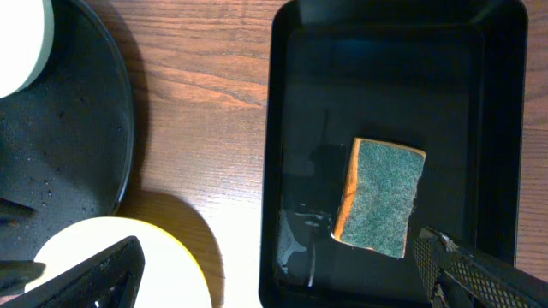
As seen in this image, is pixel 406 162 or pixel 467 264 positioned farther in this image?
pixel 406 162

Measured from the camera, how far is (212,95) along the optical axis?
28.3cm

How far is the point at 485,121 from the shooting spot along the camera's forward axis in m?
0.232

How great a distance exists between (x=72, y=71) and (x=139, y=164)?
0.431 ft

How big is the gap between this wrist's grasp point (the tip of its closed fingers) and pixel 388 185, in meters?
0.158

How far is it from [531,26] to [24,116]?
1.695 feet

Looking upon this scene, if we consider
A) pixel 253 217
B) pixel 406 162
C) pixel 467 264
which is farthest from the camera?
pixel 253 217

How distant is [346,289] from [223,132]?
19.0cm

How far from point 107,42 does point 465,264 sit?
336 mm

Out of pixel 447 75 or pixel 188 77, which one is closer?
pixel 447 75

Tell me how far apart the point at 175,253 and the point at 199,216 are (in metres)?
0.041

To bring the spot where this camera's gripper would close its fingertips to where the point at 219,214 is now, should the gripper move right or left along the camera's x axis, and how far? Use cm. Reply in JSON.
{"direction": "left", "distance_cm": 5.2}

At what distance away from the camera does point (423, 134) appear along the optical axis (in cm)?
24.5

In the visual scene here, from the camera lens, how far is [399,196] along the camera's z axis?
220mm

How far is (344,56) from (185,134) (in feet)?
0.575

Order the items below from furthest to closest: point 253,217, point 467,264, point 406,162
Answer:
point 253,217
point 406,162
point 467,264

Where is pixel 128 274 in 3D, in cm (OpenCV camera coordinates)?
(-4.6, 3.9, 8.9)

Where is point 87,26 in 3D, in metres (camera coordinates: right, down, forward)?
(-0.198, -0.137, 0.297)

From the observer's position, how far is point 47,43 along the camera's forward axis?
0.293 meters

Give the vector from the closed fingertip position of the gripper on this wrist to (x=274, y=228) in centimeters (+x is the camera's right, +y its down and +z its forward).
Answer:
(0.3, 3.7, 16.8)

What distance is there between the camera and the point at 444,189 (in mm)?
241

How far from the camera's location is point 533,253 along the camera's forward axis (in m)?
0.230

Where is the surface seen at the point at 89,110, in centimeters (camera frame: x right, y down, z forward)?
(-19.9, -4.6, 30.1)

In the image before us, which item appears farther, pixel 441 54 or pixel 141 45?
pixel 141 45

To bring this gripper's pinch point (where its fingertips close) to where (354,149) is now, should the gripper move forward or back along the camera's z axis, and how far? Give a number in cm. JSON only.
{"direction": "forward", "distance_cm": 13.7}

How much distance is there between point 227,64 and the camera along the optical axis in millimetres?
281

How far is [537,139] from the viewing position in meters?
0.231
